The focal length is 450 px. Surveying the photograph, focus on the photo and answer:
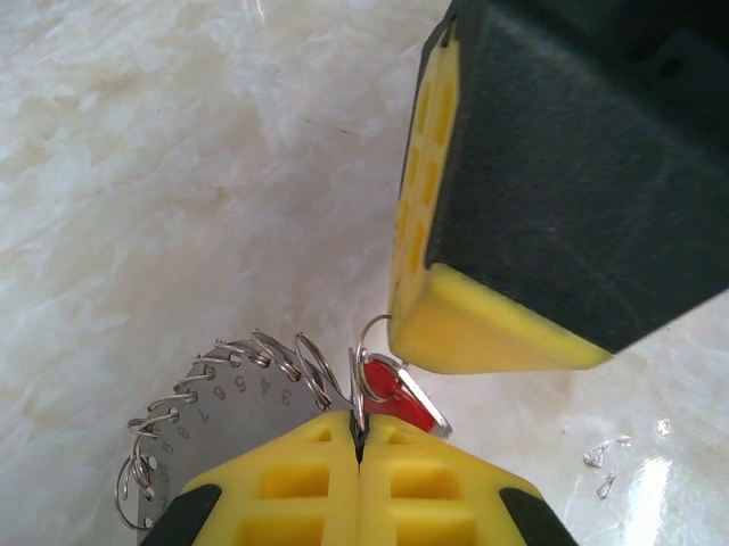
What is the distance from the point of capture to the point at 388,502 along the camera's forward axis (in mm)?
61

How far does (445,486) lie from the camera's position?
0.072m

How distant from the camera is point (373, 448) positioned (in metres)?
0.075

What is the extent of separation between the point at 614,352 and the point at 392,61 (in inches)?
10.68

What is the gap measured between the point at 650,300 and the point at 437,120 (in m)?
0.042

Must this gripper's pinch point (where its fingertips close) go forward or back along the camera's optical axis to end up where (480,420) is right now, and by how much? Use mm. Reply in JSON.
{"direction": "forward", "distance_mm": 89}

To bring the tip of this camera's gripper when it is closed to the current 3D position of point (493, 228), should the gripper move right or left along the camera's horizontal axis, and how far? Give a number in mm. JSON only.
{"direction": "right", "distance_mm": 18}

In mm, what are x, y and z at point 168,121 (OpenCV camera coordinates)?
(-118, -98, 279)

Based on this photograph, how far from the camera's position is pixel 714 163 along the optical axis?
5.4 cm

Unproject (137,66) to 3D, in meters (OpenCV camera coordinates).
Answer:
(-0.152, -0.146, 0.307)

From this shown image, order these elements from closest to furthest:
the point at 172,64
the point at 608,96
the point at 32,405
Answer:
1. the point at 608,96
2. the point at 32,405
3. the point at 172,64

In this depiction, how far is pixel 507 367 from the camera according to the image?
0.277ft

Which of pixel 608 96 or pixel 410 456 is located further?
pixel 410 456

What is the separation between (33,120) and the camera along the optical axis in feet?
0.943

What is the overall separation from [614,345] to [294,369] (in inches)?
2.88

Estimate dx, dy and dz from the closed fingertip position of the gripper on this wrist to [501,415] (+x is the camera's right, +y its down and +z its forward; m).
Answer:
(0.059, 0.023, 0.089)

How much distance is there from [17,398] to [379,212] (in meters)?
0.191

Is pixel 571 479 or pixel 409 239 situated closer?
pixel 409 239

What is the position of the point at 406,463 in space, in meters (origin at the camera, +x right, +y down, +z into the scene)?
(0.008, 0.030, 0.072)

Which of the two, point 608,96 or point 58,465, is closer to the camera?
point 608,96

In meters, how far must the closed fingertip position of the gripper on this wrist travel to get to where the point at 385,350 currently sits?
0.106

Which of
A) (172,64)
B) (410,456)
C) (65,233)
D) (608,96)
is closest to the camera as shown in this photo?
(608,96)

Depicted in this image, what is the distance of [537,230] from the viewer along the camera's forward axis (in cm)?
6.1

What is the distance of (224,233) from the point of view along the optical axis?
9.27 inches

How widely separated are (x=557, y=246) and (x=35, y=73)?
1.249 ft

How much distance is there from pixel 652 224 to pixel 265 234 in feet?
0.642

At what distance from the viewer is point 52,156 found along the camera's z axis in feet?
0.887
